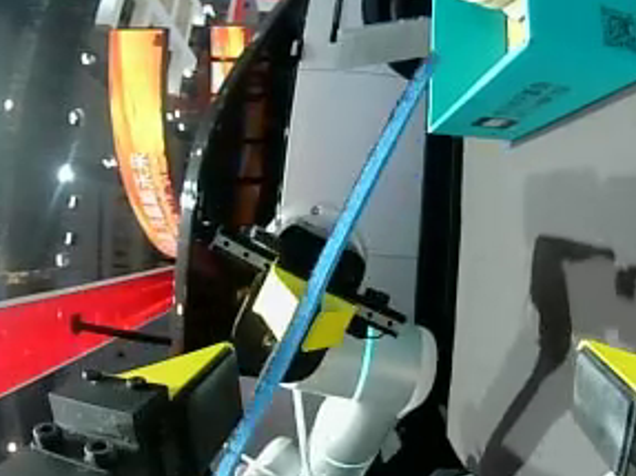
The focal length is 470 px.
<question>the depth at the spot at (x=548, y=80)? Report lengths in meters.</question>
<answer>0.4 m</answer>
<question>Does the spot at (x=546, y=368) sit beyond the 0.9 m mark from the camera?</question>
<answer>no</answer>
<question>From the camera's viewpoint, is the spot at (x=127, y=36) closer in than the spot at (x=344, y=169)?</question>
<answer>no</answer>
<question>Tell me the distance from the camera to the spot at (x=191, y=251). Report lengths in meters.</question>
<answer>2.7 m</answer>
<question>Not the pixel distance, the real one: how far is the spot at (x=127, y=36) from the spot at (x=191, y=251)? Report lengths in meters.</question>
<answer>4.9 m</answer>
<question>How far is the spot at (x=546, y=368) to the spot at (x=548, y=80)? Report lengths in meters.</question>
<answer>0.4 m</answer>
<question>Tell me the distance from the camera to the spot at (x=535, y=415). Report lengths in meters.</question>
<answer>0.6 m</answer>
<question>the depth at the spot at (x=85, y=40)? Report lengths in meters.</question>
<answer>5.8 m</answer>
